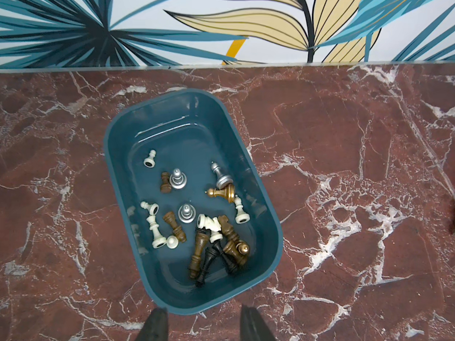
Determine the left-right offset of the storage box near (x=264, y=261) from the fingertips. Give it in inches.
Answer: 2.9 right
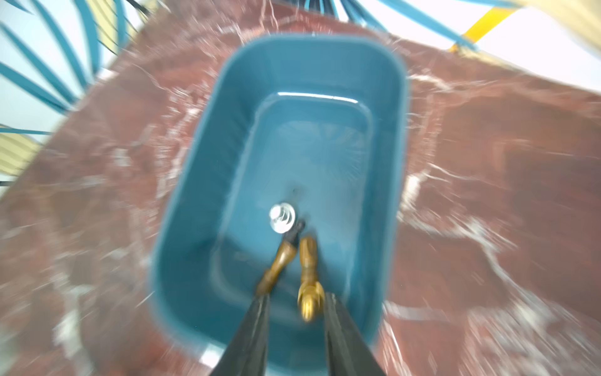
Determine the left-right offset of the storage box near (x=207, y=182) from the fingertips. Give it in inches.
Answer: 3.2 left
